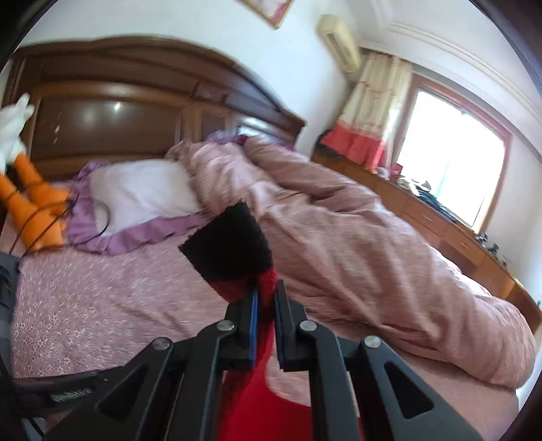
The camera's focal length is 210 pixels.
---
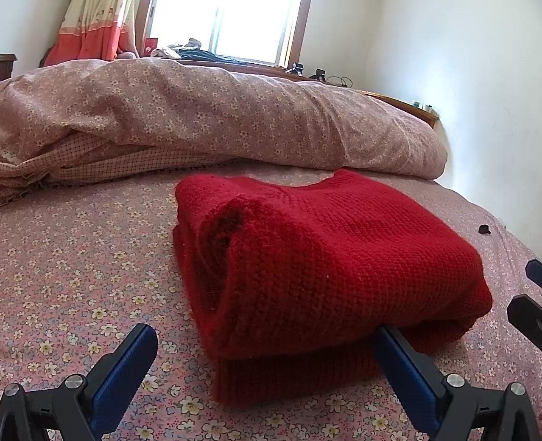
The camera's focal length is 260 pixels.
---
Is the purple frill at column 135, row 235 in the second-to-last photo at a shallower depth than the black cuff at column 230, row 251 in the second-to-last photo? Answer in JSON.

{"estimate": false}

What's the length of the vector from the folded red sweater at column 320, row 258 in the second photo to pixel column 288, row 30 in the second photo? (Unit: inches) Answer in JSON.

{"estimate_in": 112.6}

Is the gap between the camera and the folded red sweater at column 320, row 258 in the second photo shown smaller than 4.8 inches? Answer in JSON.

{"estimate": true}

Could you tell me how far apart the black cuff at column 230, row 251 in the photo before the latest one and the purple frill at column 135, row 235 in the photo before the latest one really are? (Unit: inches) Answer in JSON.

{"estimate_in": 15.1}

